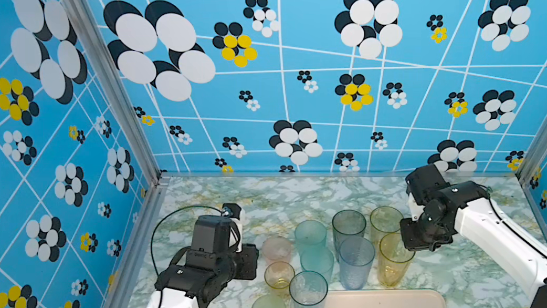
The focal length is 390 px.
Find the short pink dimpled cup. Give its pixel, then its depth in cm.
(275, 248), 101.4 cm
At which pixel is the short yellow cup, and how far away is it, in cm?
(279, 275), 97.3 cm
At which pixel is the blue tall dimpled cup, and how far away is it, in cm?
(355, 252), 94.5 cm
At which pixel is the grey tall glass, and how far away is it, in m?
(349, 223), 0.964 m
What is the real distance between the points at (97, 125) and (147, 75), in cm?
17.9
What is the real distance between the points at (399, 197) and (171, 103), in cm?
70.6
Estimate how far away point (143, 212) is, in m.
1.194
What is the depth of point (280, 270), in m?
0.962
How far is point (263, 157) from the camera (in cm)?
122.8
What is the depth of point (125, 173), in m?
1.121
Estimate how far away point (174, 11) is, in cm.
88.5
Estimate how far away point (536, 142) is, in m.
1.149
